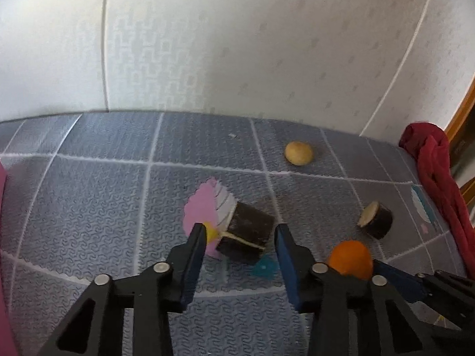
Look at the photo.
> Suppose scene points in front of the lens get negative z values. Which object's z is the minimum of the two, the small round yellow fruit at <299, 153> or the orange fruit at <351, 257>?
the small round yellow fruit
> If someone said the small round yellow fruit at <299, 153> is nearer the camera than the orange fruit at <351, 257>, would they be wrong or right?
wrong
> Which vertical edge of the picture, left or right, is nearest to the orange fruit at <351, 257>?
right
